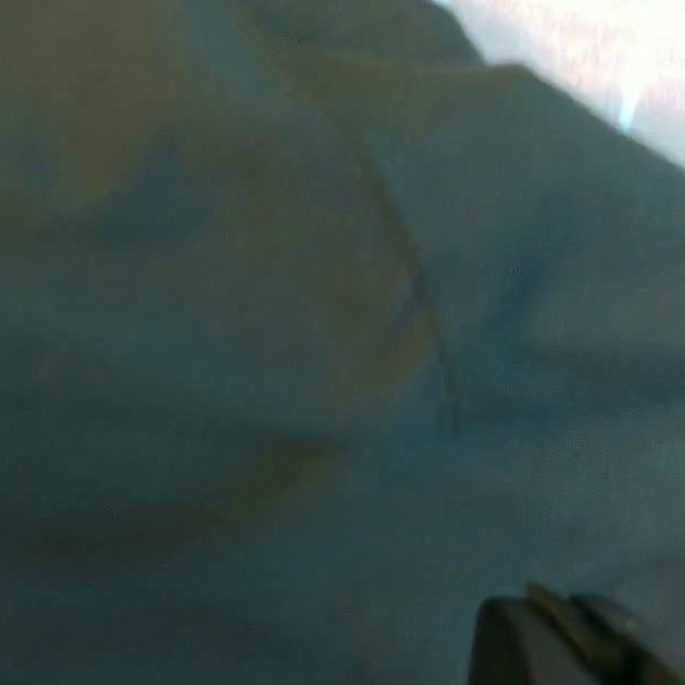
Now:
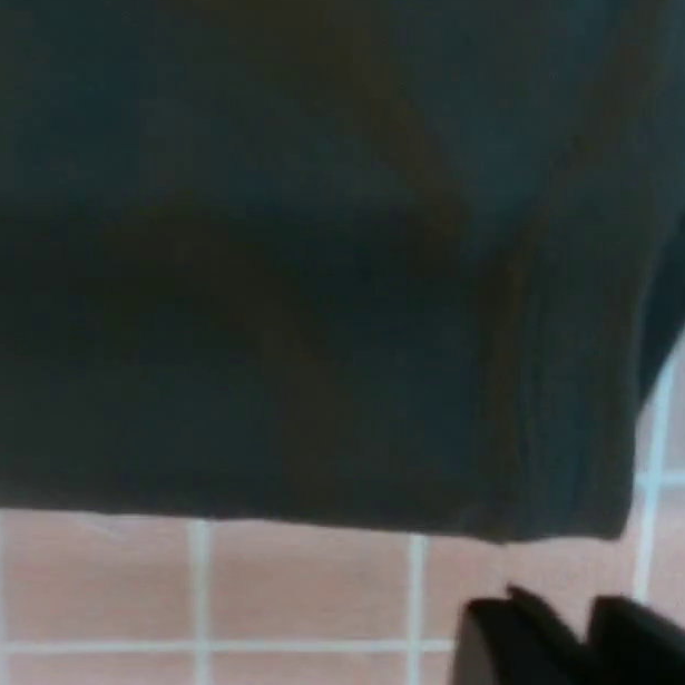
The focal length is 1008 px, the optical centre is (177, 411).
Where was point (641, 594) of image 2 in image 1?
out of view
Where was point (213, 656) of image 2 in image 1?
out of view
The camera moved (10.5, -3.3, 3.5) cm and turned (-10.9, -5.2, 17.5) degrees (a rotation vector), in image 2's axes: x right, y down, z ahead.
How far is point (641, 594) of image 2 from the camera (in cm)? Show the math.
Match in image 1: out of view, so can't triangulate
Estimated depth ~ 20.8 cm
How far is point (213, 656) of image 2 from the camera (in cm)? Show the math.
Match in image 1: out of view, so can't triangulate
Estimated depth ~ 21.9 cm
